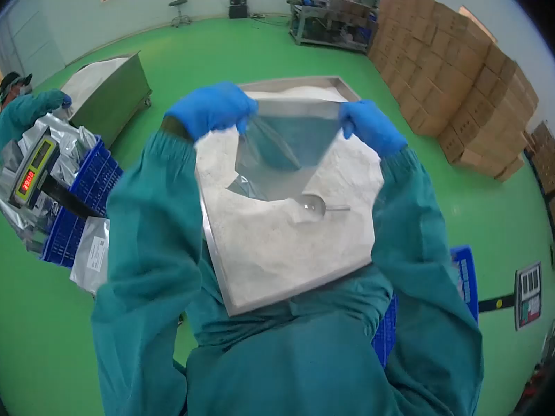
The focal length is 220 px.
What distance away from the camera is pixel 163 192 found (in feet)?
0.63

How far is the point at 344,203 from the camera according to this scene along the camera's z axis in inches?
26.38

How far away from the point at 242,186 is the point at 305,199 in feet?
0.85

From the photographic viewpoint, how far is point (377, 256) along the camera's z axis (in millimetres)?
311

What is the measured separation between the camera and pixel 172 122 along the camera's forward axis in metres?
0.19

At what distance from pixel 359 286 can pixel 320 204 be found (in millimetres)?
282

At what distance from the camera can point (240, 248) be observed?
0.55 metres

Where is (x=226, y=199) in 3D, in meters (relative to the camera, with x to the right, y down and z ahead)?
(-0.146, -0.026, 0.604)

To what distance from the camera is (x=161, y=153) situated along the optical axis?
18.5cm

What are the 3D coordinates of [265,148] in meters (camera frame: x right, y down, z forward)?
(-0.019, -0.096, 0.334)

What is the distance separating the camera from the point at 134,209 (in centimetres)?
17.9

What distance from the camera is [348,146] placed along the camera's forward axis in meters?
0.64

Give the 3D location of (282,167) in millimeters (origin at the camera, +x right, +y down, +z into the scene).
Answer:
(9, -69, 366)

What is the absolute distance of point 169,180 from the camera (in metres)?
0.20

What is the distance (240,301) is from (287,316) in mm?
126
